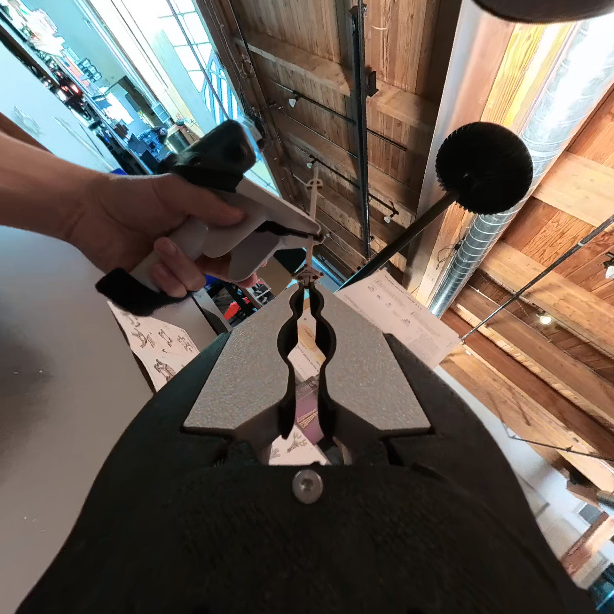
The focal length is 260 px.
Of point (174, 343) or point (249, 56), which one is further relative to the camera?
point (249, 56)

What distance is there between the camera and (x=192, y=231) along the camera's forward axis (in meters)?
0.195

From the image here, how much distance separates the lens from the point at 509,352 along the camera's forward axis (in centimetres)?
478.7

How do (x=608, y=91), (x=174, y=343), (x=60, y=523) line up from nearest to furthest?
(x=60, y=523) → (x=174, y=343) → (x=608, y=91)

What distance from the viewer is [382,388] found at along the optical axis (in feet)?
0.242

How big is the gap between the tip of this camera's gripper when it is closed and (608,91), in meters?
2.893

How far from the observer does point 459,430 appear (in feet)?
0.208

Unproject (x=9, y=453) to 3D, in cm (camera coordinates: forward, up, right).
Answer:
(14.6, -8.3, -16.9)

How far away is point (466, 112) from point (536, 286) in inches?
87.25

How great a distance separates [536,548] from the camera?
0.148 feet

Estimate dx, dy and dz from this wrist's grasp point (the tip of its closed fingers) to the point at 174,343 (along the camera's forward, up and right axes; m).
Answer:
(0.263, -0.073, -0.213)

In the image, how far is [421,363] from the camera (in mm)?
82

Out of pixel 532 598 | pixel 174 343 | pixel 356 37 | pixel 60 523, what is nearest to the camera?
pixel 532 598

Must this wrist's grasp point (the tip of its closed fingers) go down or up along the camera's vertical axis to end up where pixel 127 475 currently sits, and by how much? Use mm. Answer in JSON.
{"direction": "down", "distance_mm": 50}

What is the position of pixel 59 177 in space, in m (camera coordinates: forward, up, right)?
(0.166, 0.084, -0.159)

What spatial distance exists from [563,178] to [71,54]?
264.16 inches

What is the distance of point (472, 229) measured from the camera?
7.824ft

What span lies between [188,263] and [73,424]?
144mm

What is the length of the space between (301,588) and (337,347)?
0.191 feet

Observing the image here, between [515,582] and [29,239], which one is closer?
[515,582]

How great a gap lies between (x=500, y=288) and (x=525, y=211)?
4.705 feet

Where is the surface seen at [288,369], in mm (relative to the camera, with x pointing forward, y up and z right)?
(80, -19, -6)

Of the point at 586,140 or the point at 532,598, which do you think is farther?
the point at 586,140

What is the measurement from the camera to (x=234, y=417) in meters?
0.066

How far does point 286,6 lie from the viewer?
325.9cm

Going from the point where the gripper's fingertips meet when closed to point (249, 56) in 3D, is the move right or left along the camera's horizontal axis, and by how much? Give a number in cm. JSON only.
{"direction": "left", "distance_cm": 92.8}

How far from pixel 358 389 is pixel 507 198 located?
4.502 ft
